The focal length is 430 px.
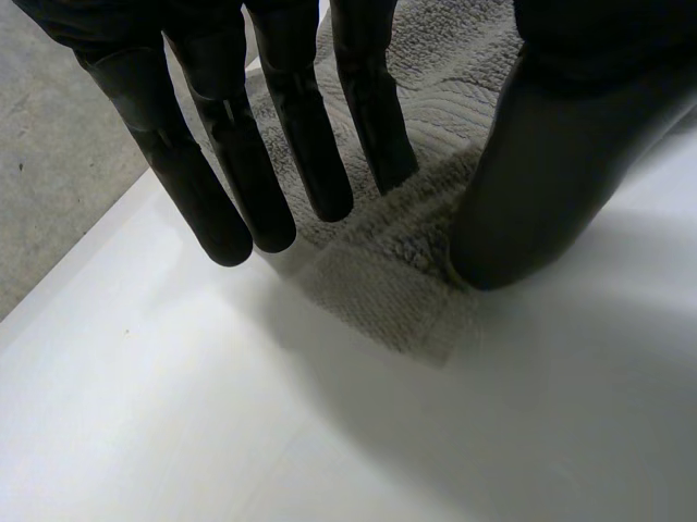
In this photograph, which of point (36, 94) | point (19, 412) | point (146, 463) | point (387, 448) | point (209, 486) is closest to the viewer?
point (387, 448)

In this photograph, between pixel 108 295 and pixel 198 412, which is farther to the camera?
pixel 108 295

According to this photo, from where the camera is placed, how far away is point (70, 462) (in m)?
0.182

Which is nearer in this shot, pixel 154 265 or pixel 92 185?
pixel 154 265

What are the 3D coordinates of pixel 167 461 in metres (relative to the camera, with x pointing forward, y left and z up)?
(0.142, 0.061, -0.066)

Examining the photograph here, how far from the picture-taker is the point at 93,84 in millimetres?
524

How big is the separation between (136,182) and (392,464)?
57.7 centimetres

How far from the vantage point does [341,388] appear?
4.70 inches

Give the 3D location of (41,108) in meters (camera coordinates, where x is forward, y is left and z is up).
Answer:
(0.500, 0.363, 0.185)

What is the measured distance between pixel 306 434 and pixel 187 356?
0.282 ft

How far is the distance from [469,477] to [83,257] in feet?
1.573

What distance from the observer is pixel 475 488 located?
85mm

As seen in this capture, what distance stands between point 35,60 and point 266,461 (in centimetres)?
58.0

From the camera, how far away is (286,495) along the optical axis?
0.348 ft

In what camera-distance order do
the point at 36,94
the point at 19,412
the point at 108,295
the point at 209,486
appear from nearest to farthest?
1. the point at 209,486
2. the point at 19,412
3. the point at 108,295
4. the point at 36,94

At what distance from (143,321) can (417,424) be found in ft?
0.610

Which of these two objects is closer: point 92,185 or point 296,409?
point 296,409

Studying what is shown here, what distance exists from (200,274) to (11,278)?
0.437 metres

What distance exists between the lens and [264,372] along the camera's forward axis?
0.468 feet

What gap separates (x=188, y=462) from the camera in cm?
13.5

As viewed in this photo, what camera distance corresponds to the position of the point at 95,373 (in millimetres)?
227

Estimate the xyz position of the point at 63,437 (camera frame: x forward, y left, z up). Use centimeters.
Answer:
(20.0, 13.5, -8.2)

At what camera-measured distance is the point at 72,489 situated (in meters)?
0.166
